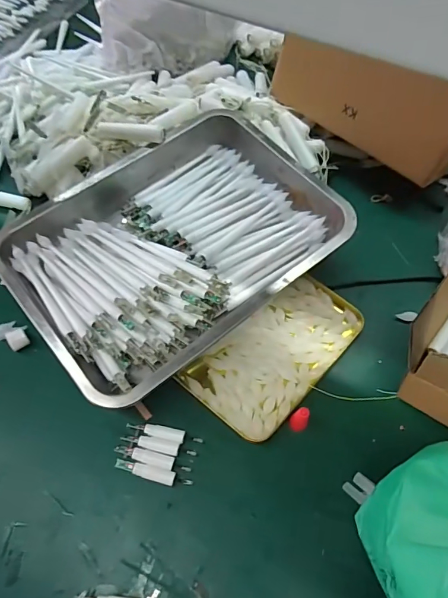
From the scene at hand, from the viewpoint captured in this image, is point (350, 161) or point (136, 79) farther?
point (136, 79)

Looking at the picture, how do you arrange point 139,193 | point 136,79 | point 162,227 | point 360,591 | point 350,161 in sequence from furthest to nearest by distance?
point 136,79
point 350,161
point 139,193
point 162,227
point 360,591

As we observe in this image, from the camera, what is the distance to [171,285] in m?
0.459

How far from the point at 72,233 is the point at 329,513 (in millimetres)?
424

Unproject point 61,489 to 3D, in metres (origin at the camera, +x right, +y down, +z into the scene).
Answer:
(-0.158, 0.185, 0.402)

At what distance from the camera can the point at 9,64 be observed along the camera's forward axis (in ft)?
2.459

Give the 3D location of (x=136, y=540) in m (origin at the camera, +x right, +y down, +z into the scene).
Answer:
(-0.081, 0.223, 0.377)

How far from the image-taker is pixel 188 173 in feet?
1.890

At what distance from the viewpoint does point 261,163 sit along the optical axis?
562 millimetres

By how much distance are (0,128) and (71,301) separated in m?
0.380

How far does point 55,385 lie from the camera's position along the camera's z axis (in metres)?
0.469

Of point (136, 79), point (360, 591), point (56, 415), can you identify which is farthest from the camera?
point (136, 79)

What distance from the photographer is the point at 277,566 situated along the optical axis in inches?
14.48

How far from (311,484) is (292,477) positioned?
0.066ft

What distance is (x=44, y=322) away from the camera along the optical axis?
43.8 centimetres

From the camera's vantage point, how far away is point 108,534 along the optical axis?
0.382 meters

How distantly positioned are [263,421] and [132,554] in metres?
0.172

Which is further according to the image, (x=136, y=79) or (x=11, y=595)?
(x=136, y=79)

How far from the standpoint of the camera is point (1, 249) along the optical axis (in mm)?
491

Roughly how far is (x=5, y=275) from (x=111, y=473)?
0.245 meters

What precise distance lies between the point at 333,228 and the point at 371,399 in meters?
0.206

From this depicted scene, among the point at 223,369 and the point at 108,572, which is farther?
the point at 223,369

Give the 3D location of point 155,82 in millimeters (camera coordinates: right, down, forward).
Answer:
(-113, -361, 745)
